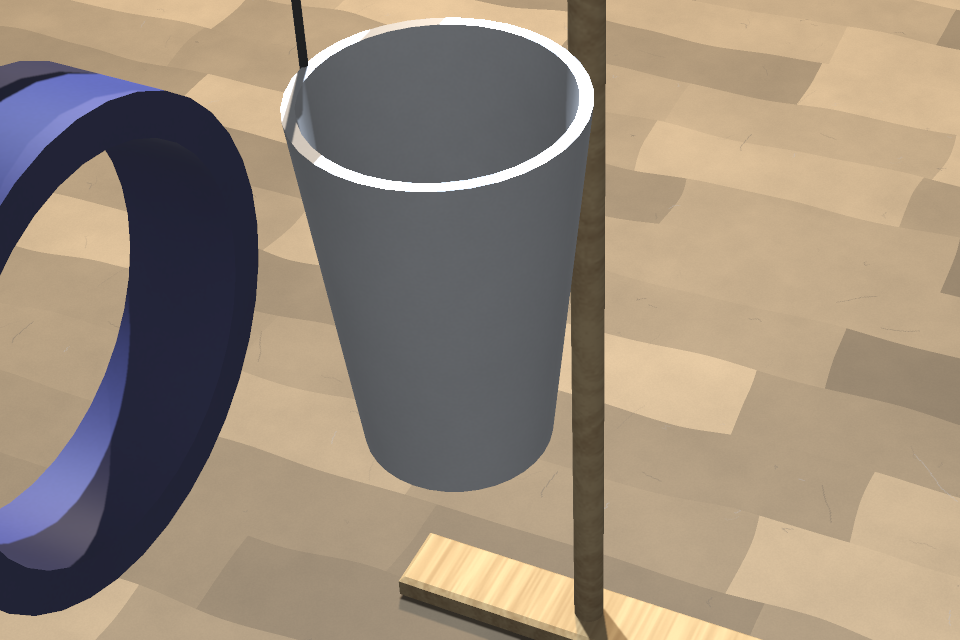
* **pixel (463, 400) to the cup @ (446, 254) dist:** 5 centimetres
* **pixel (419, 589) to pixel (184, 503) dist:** 13 centimetres
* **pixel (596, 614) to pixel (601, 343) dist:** 14 centimetres
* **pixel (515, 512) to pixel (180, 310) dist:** 46 centimetres
